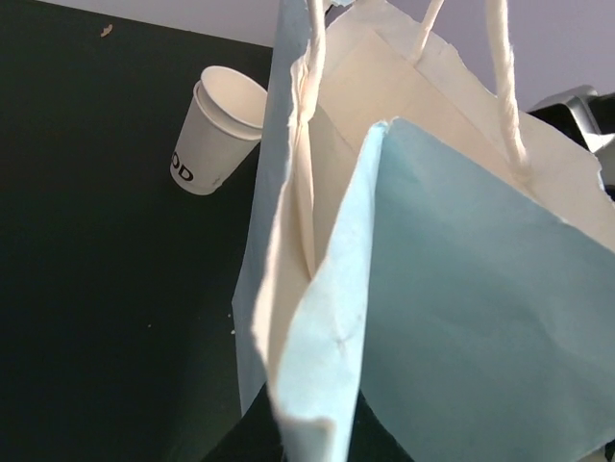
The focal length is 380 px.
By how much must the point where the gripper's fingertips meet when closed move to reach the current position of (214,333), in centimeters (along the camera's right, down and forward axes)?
(-9.0, 6.2, 26.3)

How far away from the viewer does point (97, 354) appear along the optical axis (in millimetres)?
290

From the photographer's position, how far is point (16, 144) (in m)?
0.348

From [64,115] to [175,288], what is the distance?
226 millimetres

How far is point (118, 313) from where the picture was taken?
31.7 cm

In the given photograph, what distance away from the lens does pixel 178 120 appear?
0.501 meters

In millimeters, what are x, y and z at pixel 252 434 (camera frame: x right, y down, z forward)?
(-8, 29, 54)

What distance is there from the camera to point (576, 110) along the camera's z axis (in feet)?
0.752

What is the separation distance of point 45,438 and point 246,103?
0.339 meters

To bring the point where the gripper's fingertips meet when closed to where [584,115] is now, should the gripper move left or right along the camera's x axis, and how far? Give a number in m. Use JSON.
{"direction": "right", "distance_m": 0.169}

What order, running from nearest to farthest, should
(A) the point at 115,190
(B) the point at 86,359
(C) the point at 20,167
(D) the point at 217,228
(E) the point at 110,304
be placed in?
(B) the point at 86,359 → (E) the point at 110,304 → (C) the point at 20,167 → (A) the point at 115,190 → (D) the point at 217,228

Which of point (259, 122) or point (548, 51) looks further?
point (548, 51)

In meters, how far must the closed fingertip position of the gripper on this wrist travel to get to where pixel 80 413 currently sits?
0.251

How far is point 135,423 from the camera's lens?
28.0 cm

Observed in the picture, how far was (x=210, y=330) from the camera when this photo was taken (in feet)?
1.174

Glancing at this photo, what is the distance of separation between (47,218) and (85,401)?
162mm

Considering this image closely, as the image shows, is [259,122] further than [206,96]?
Yes

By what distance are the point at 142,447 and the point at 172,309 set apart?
0.114m

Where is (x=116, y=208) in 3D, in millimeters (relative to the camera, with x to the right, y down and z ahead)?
(-190, -25, 372)

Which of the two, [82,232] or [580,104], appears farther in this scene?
[82,232]

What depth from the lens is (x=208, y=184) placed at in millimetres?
432

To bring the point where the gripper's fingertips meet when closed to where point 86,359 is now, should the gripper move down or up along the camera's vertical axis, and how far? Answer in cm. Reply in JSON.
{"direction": "down", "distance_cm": 6.3}

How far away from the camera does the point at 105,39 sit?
0.508 meters

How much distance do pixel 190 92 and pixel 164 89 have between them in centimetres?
4.1

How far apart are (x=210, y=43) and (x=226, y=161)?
0.384 m

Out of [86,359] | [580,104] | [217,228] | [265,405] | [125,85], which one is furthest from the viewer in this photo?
[125,85]

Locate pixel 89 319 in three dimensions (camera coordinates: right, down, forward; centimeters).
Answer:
(-17.6, 6.9, 30.1)
